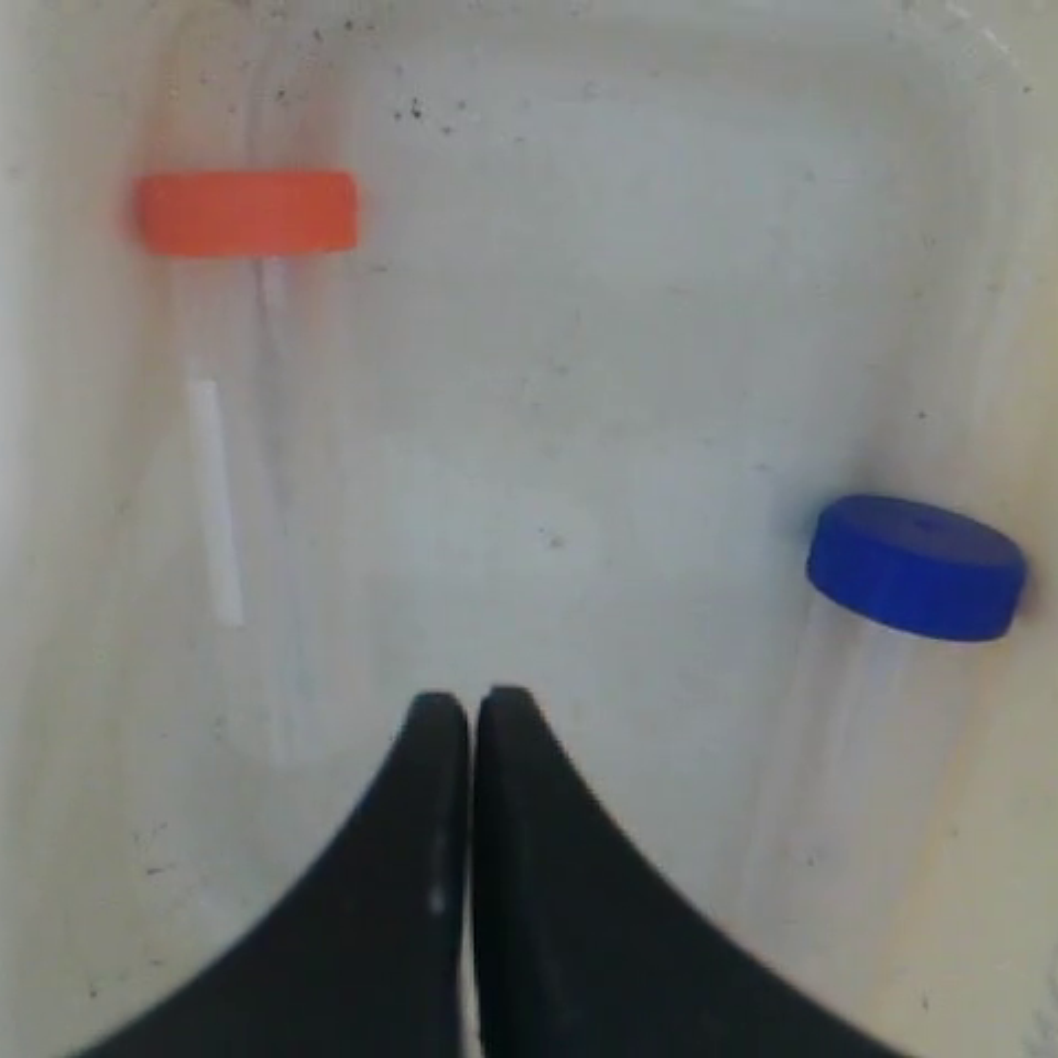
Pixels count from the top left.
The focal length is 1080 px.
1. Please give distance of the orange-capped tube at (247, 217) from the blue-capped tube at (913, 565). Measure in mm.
Somewhere around 121 millimeters.
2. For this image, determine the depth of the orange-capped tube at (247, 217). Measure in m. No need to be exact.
The orange-capped tube at (247, 217) sits about 0.17 meters away.
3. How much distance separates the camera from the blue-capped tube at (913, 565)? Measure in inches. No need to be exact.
Maybe 7 inches.
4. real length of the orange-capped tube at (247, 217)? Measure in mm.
Around 37 millimeters long.
